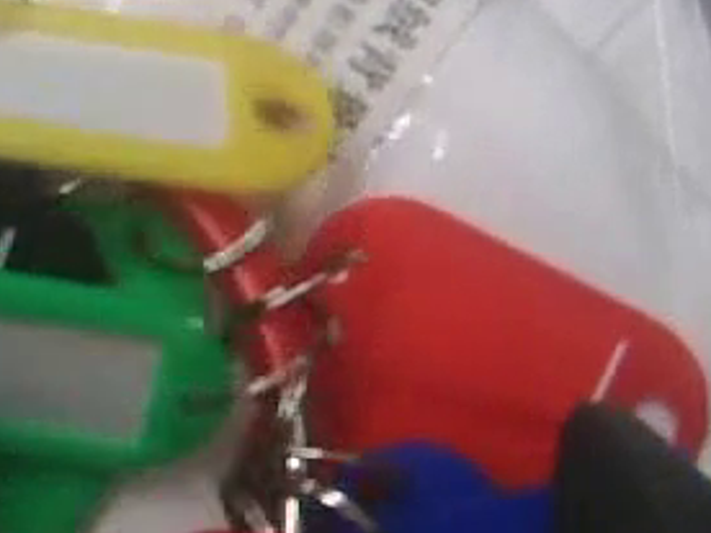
Where along the depth axis is pixel (63, 333), counting from the camera (cm)? Leave out the unit.
=> 11.1
I want to know how far pixel (21, 240) is from the camera. I need it in cm. Leave out the unit.
=> 11.3
Which object, pixel (619, 490) or pixel (374, 315), has more distance to the camera?
=> pixel (374, 315)
depth from camera for pixel (65, 65)
I need it in cm. Leave out the unit.
=> 11.6
what is distance of pixel (439, 312) to the camera
I need it in cm. Leave out the unit.
=> 13.4
Less than 5 centimetres between the lens and pixel (9, 209)?
=> No
